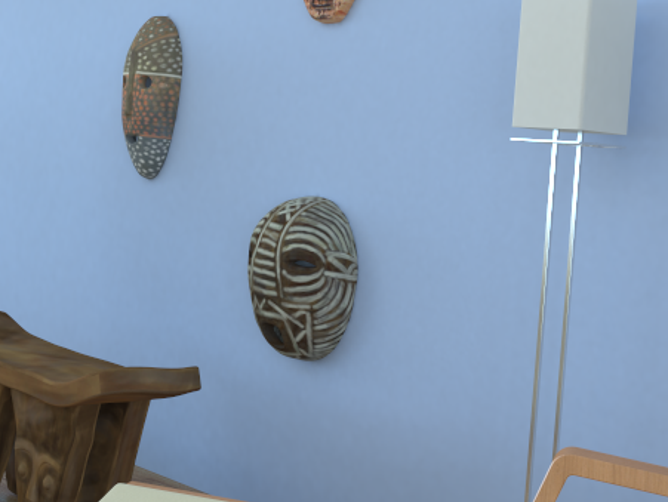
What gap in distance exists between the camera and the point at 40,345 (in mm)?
3811

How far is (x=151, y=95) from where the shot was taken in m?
4.15

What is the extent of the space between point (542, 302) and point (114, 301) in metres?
1.88

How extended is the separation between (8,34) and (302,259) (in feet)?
6.48

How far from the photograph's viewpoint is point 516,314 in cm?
327

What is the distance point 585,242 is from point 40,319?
2301mm

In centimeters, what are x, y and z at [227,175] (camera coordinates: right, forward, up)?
(-33, 402, 23)

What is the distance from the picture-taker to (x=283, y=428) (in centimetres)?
383

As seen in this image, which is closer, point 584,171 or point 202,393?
point 584,171

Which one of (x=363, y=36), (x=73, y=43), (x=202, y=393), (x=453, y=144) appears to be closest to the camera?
(x=453, y=144)

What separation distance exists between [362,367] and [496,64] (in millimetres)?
900

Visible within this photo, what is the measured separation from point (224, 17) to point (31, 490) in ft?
5.10

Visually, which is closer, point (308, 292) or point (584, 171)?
point (584, 171)

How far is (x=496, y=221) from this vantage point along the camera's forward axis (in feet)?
10.9

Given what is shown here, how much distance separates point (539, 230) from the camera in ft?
10.6

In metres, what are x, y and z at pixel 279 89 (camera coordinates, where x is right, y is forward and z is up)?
(-0.16, 3.86, 0.47)

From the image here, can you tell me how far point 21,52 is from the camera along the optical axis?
485 centimetres

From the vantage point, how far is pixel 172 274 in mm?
4195

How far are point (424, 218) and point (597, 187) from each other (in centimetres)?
52

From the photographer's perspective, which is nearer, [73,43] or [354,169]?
[354,169]

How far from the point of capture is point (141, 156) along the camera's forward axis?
4.21 m

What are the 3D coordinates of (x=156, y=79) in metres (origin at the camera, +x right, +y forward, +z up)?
(-0.57, 4.15, 0.55)

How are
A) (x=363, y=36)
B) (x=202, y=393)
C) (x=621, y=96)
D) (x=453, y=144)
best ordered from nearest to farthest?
(x=621, y=96), (x=453, y=144), (x=363, y=36), (x=202, y=393)
